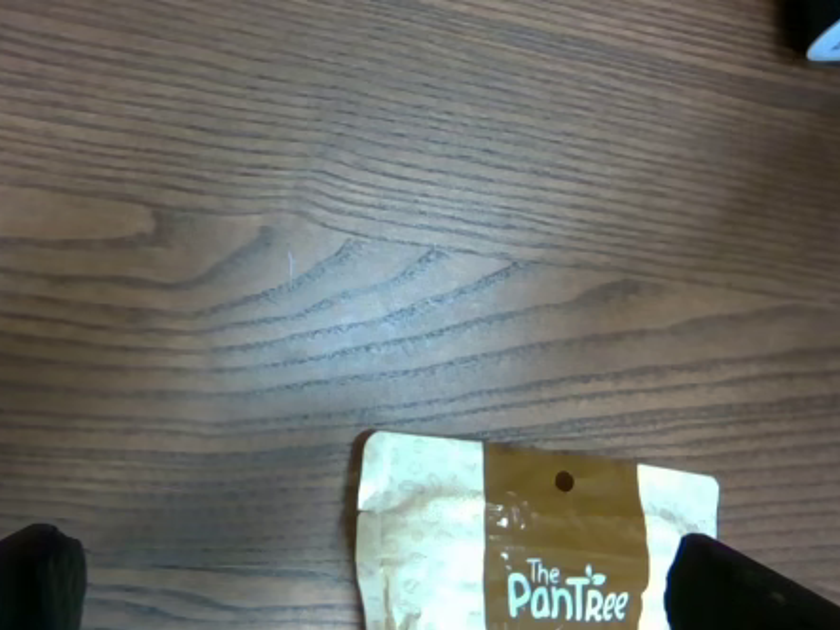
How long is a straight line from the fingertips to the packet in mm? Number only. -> 133
